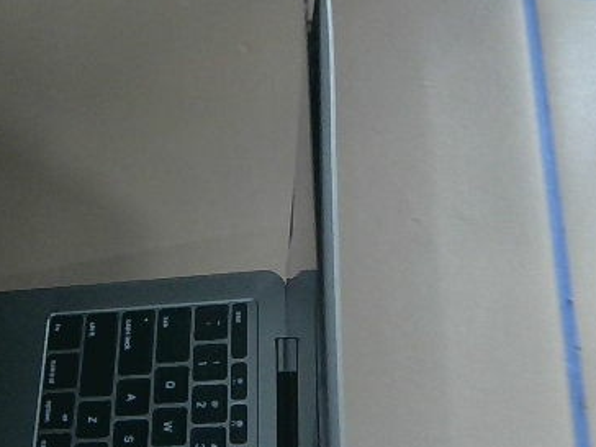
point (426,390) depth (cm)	44
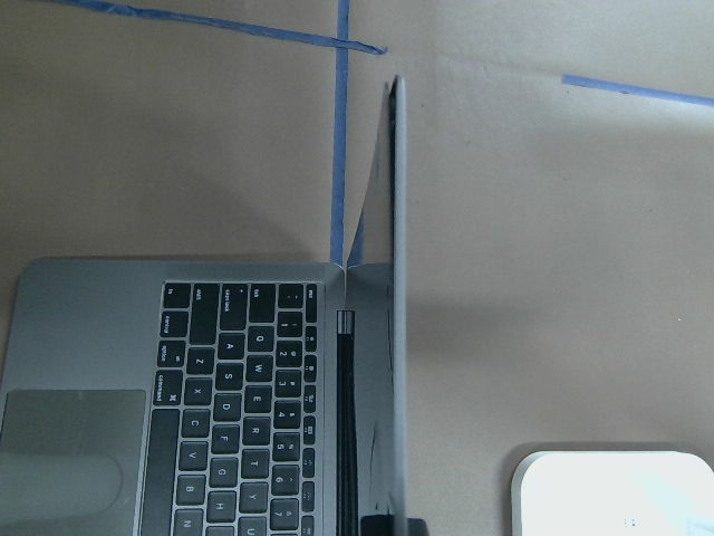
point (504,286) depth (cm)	42
